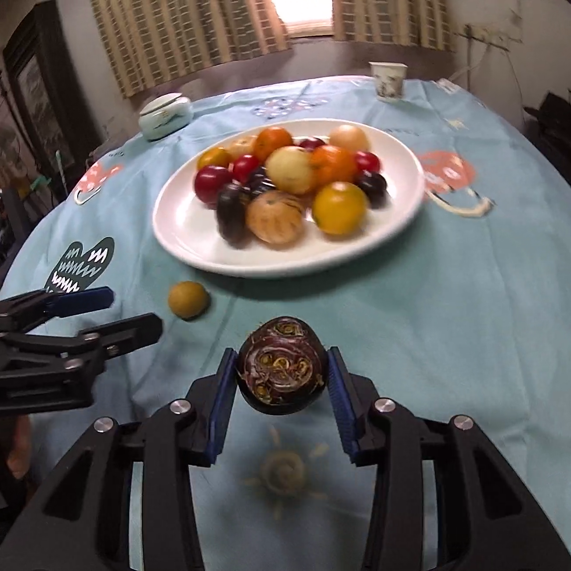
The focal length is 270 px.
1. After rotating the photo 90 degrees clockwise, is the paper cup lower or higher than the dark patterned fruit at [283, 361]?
lower
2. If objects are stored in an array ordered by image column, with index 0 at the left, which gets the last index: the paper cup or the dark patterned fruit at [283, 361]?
the paper cup
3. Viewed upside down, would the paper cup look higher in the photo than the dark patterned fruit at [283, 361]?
no
